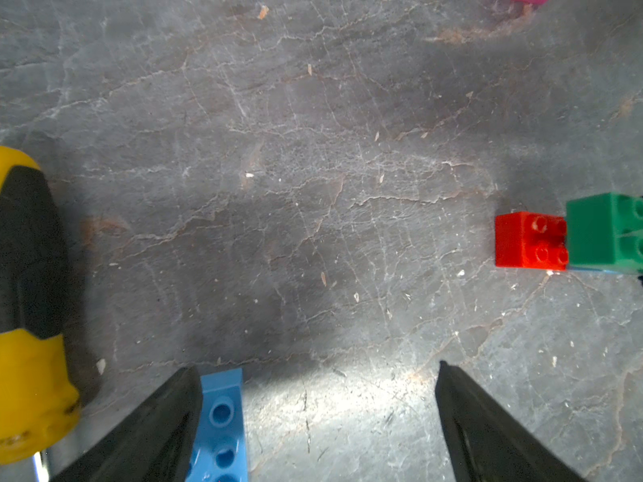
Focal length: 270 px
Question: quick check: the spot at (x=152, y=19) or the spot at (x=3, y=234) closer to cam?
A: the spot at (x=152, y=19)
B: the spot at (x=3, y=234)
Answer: B: the spot at (x=3, y=234)

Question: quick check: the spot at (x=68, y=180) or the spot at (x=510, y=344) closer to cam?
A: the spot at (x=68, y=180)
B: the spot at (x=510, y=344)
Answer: A: the spot at (x=68, y=180)

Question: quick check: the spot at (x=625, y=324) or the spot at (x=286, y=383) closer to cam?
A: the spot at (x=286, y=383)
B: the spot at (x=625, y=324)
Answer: A: the spot at (x=286, y=383)

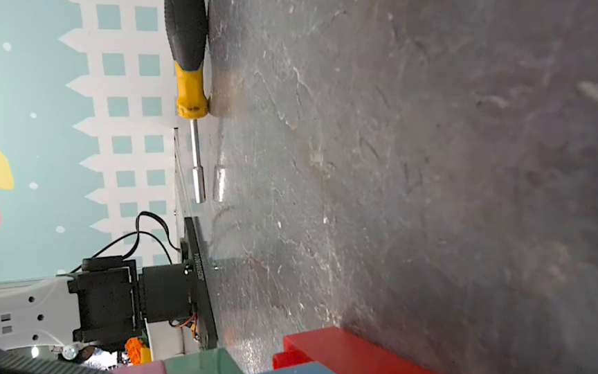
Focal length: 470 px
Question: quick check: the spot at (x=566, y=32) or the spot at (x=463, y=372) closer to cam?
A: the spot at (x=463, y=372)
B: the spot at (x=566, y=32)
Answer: B: the spot at (x=566, y=32)

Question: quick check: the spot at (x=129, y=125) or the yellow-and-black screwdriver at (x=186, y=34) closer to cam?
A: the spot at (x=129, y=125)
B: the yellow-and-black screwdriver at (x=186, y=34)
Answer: B: the yellow-and-black screwdriver at (x=186, y=34)

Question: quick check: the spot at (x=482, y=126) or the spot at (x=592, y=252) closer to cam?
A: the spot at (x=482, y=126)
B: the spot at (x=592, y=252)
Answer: B: the spot at (x=592, y=252)

